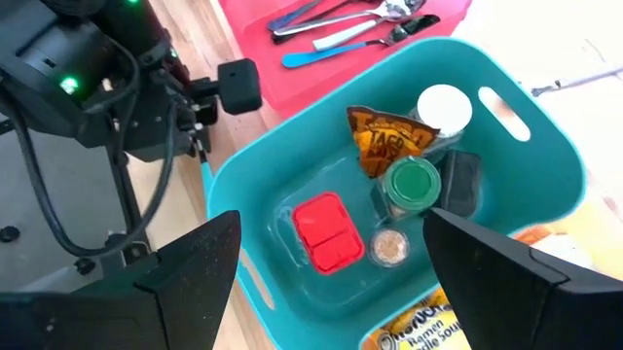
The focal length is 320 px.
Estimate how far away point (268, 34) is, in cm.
43.9
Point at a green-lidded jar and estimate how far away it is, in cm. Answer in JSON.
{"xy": [414, 183], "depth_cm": 25.7}
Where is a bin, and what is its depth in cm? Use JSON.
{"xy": [243, 170], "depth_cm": 29.0}
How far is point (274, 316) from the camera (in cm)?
25.2
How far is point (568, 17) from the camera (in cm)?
40.1
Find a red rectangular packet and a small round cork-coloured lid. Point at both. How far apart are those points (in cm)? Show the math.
Red rectangular packet: pixel (326, 233), depth ≈ 27.9 cm
Small round cork-coloured lid: pixel (390, 247), depth ≈ 29.3 cm
Gap across the image ≈ 6.2 cm
Depth gap = 29.3 − 27.9 = 1.4 cm
Straight-line distance = √(gap across the image² + depth gap²) = √(6.2² + 1.4²) = 6.4 cm
